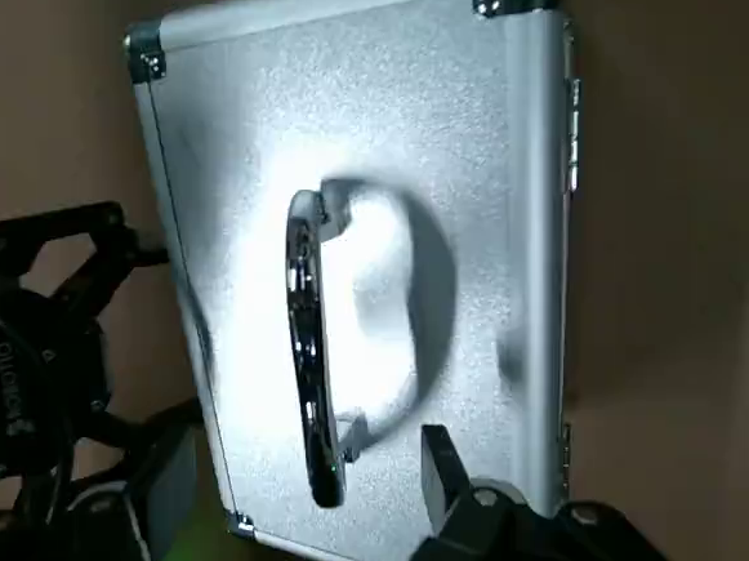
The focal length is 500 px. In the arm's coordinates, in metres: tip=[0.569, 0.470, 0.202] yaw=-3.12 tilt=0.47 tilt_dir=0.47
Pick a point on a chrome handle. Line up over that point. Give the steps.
Chrome handle: at (308, 354)
Where the gripper would land: (313, 435)
Offset right in the image ~ 0.000 m
Offset up in the image ~ 0.028 m
Image right, in the arm's axes = (cos(yaw), sin(yaw)) = (cos(-3.12), sin(-3.12)) = (-1.000, -0.022)
Image up, in the arm's axes = (-sin(yaw), cos(yaw)) = (0.022, -1.000)
Move = offset right * image right + offset up * image up = 0.000 * (-1.000, -0.022) + 0.028 * (0.022, -1.000) = (0.001, -0.028) m
Goal = tip + move = (0.569, 0.470) + (0.001, -0.028) = (0.570, 0.442) m
Length of the move = sqrt(0.001**2 + (-0.028)**2) = 0.028 m
Lined up to begin with (within 0.02 m)? 0.028 >= 0.02, so no
